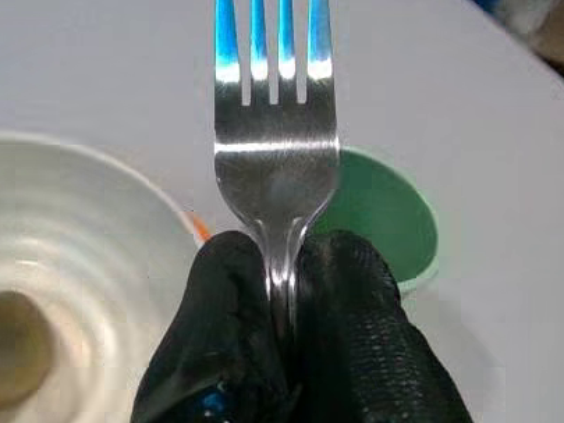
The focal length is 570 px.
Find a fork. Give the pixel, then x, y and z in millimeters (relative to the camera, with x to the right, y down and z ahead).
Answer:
(276,164), at (-1, -9, 109)

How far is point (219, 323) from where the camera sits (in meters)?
0.069

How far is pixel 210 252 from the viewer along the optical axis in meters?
0.089

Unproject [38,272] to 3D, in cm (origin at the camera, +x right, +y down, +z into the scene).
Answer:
(-10.2, 2.5, 22.9)

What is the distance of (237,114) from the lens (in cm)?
11.7

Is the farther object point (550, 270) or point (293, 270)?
point (550, 270)

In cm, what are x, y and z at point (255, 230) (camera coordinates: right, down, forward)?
(-0.5, 0.3, 10.4)

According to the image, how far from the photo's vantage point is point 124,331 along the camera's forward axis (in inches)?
8.93

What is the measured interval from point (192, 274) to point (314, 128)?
42 millimetres

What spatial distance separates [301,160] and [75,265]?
6.11 inches

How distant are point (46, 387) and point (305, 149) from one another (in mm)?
157

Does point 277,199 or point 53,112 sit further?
point 53,112

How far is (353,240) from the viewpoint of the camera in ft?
0.298

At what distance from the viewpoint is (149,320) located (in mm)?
228

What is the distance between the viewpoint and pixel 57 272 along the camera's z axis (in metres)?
0.231

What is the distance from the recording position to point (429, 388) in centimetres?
6.3

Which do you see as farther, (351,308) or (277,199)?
(277,199)

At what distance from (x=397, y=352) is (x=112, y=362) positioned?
18.0 centimetres
